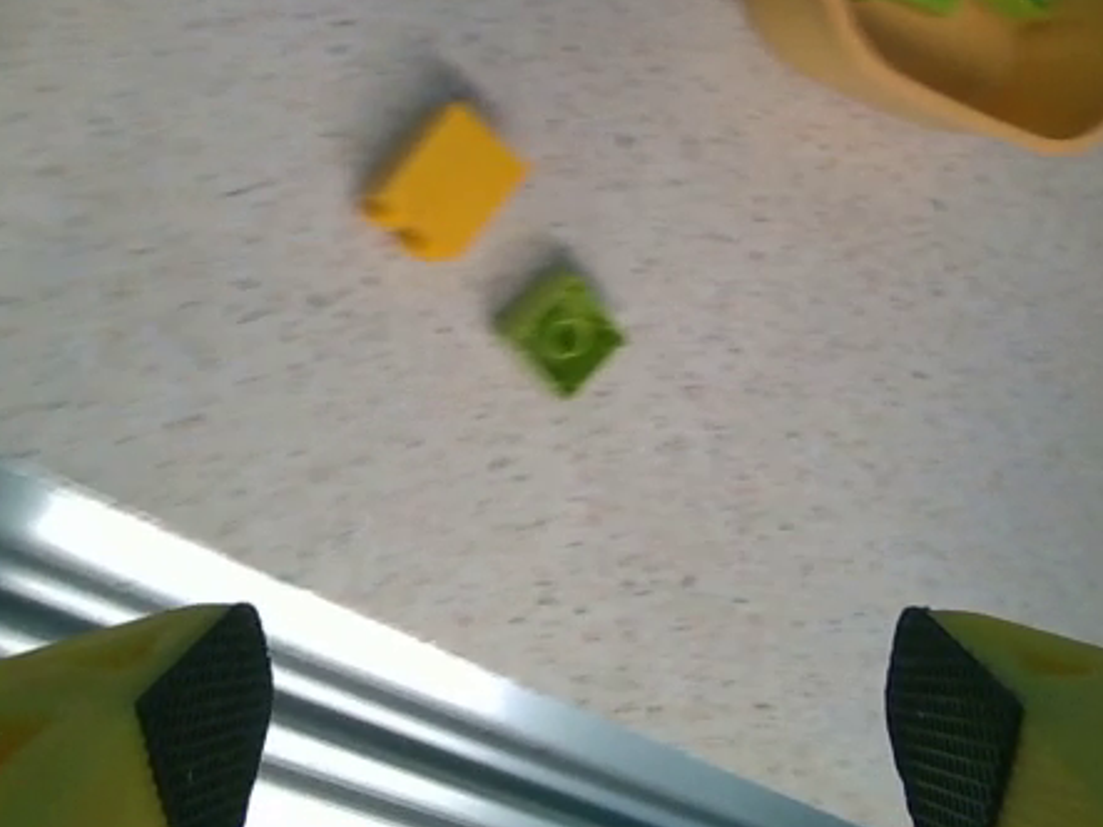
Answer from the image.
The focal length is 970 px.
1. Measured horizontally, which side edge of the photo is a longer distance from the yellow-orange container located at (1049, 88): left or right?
Left
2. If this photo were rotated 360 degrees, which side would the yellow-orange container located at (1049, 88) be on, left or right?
Right
